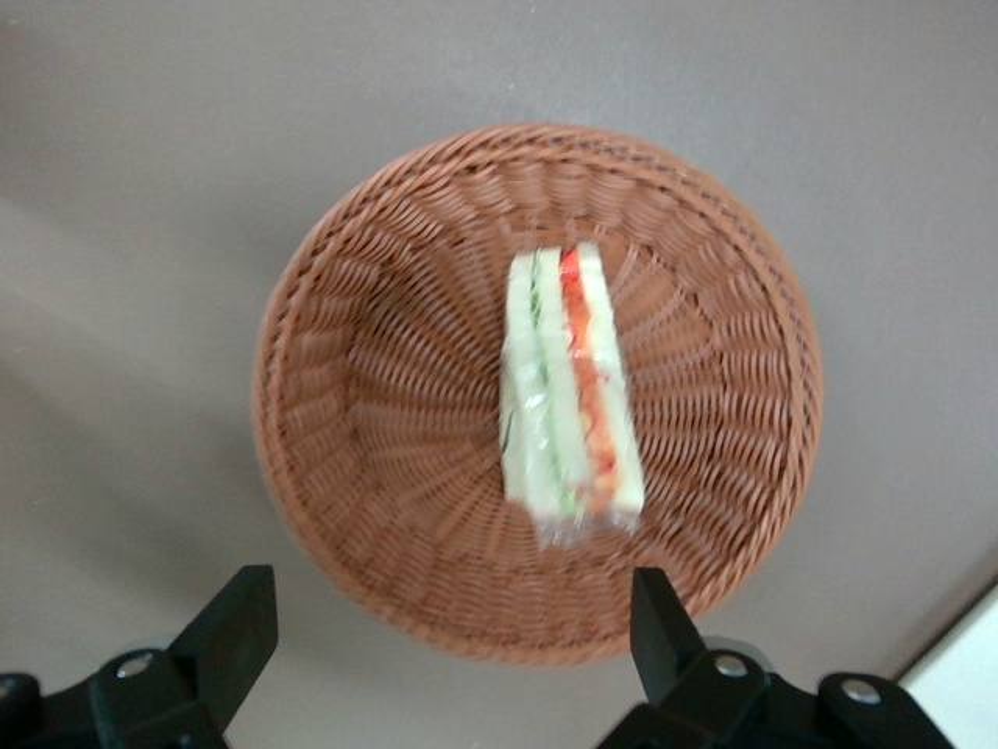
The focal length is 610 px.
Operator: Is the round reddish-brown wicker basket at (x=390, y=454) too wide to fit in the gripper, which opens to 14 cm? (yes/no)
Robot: yes
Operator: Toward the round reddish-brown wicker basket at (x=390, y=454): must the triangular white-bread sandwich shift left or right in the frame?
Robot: left
